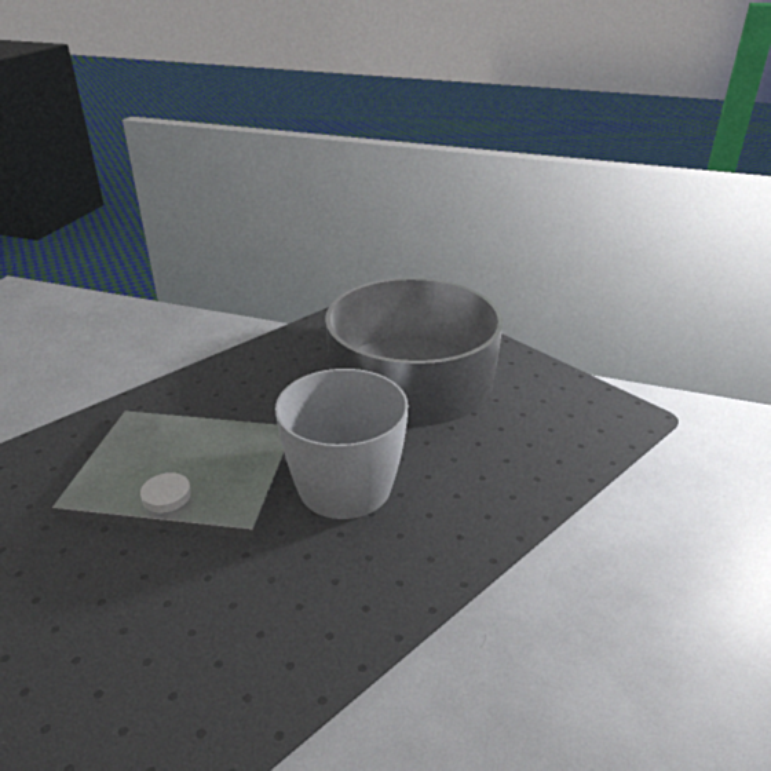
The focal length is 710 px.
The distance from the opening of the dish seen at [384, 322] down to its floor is 0.06 metres.
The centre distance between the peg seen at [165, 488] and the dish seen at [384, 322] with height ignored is 0.24 metres.
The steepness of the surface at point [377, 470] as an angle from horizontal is 82 degrees.
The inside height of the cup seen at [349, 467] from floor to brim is 0.07 metres.
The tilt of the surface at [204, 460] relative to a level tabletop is 0 degrees.
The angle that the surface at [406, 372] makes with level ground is 89 degrees.
